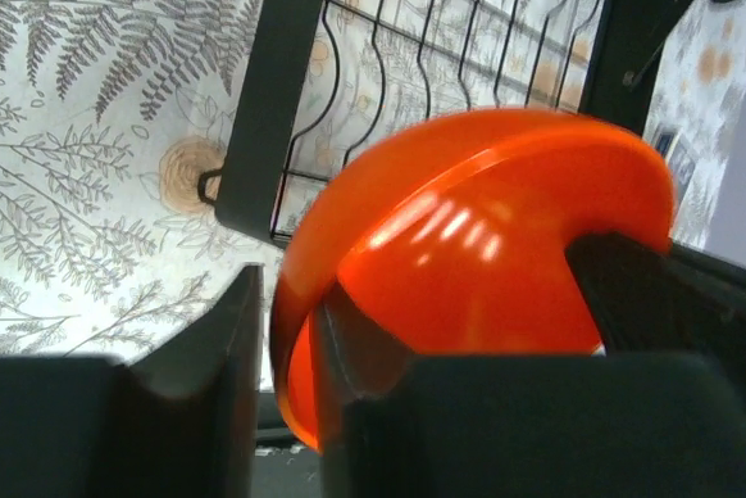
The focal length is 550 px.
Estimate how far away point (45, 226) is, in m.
0.24
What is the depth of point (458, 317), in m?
0.18
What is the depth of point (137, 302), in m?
0.27
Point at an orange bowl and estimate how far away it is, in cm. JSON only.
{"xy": [442, 225], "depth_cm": 17.3}
